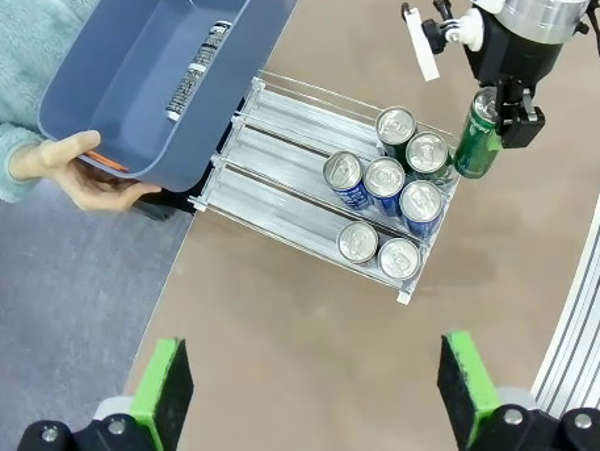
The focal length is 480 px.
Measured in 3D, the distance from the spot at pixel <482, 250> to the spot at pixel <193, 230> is 46.1 cm.
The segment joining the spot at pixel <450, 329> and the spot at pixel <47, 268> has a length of 187.4 cm.
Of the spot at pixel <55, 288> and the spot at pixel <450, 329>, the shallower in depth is the spot at pixel <450, 329>.
